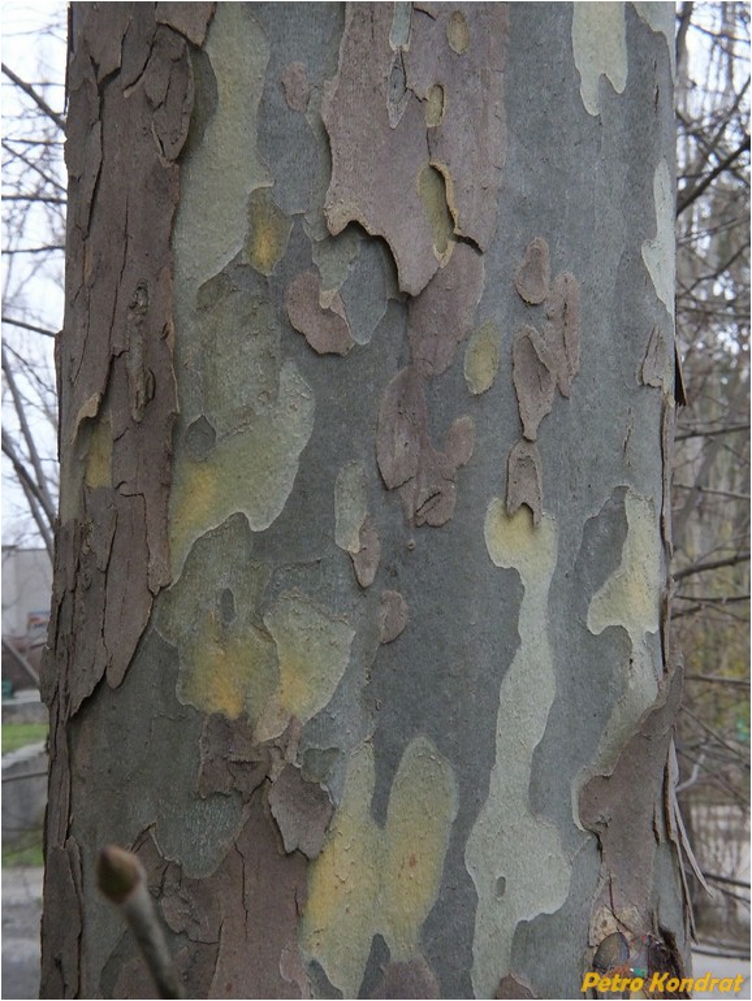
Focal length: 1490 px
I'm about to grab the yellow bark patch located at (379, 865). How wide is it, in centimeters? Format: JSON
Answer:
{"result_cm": 5.8}
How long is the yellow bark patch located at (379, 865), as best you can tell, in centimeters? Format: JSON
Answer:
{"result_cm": 12.5}
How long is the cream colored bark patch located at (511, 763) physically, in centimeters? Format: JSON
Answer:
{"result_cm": 23.9}
